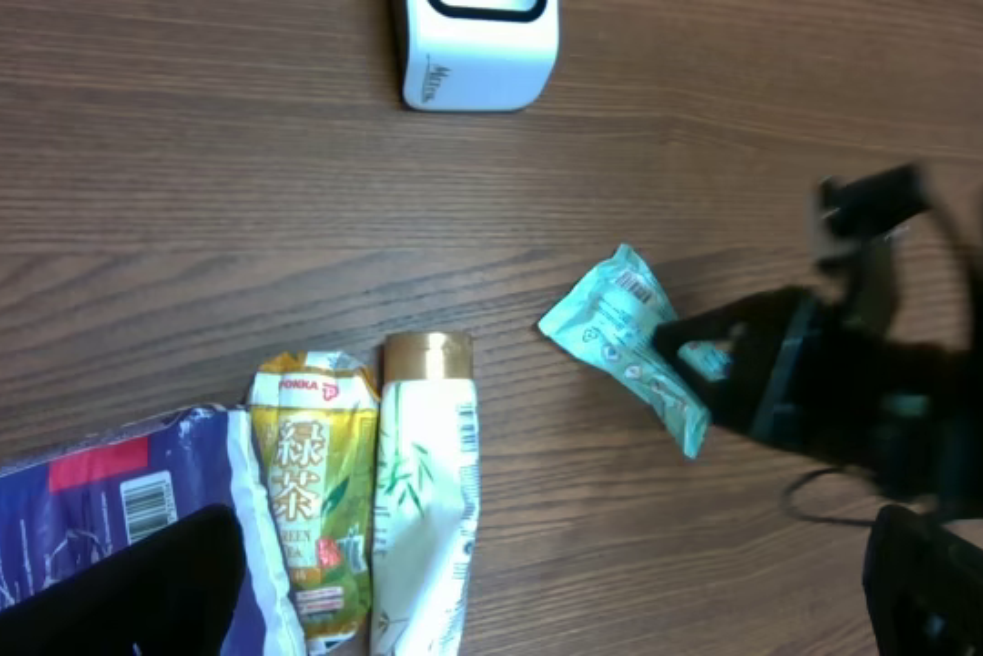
**Tell me the up/down offset of the white barcode scanner relative to the end effector's line of sight in the wrist image. Tell me briefly.**
Just 70 mm up.

**How far away is the purple pack from the hand's fingertips? Tell me briefly.**
216 mm.

**In the direction the gripper is pointing, how far off is the green packet seen at [603, 319]? Tell me briefly.**
Estimated 273 mm.

